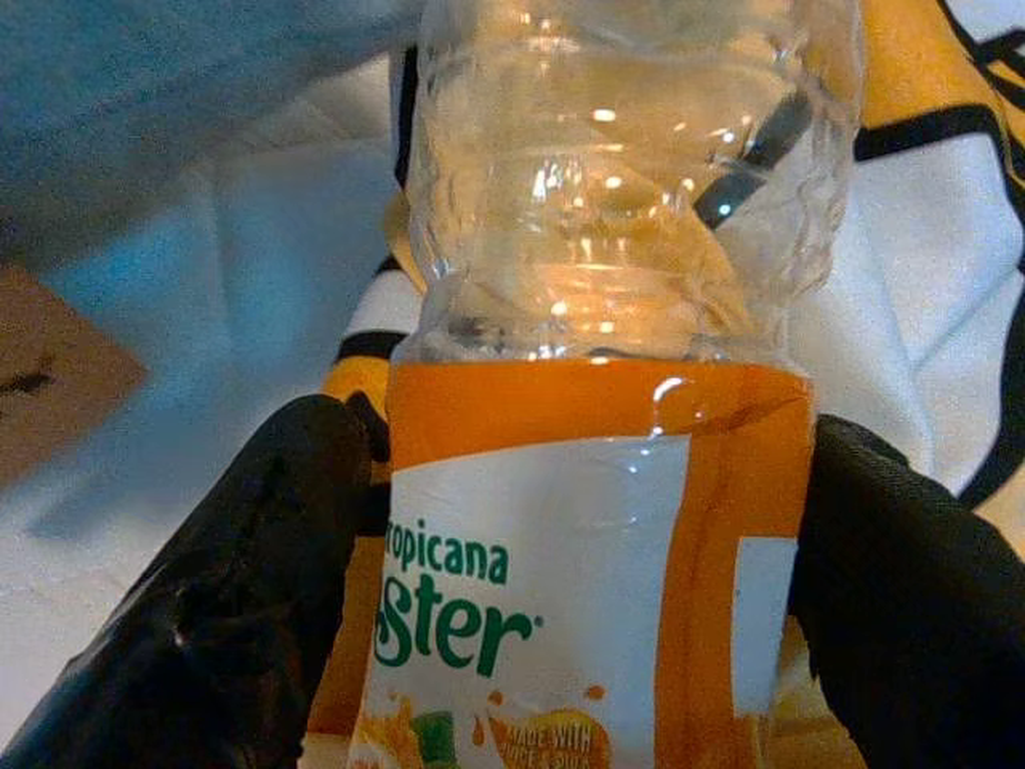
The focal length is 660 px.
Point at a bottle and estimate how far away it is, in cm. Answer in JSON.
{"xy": [628, 169], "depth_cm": 8.1}
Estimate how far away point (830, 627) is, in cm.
7.7
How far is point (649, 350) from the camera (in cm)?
7.2
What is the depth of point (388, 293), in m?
0.12
